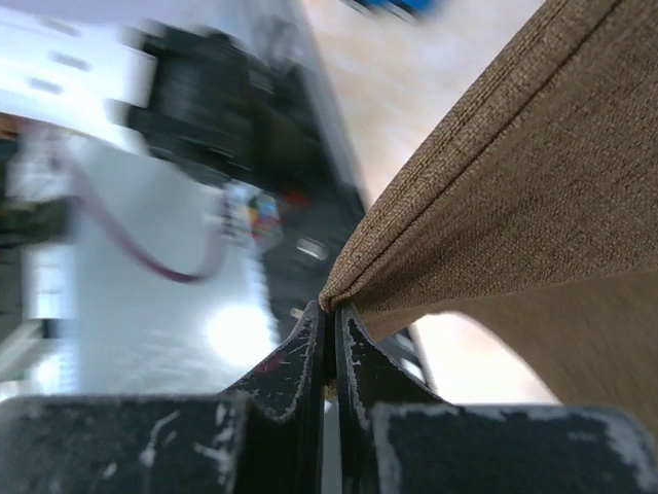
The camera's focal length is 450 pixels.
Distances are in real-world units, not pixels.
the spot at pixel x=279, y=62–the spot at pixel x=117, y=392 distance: 40.5 cm.
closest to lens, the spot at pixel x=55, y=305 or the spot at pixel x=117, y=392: The spot at pixel x=117, y=392.
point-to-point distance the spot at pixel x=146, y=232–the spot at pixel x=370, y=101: 32.7 cm.
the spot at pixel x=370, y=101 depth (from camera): 35.9 cm.
